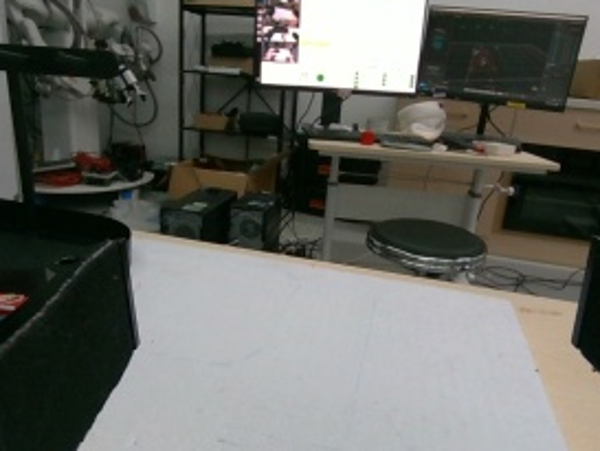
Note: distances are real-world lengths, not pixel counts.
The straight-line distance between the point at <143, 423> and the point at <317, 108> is ten feet.
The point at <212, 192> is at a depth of six feet.
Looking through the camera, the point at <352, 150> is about five feet away.
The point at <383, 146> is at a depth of five feet.
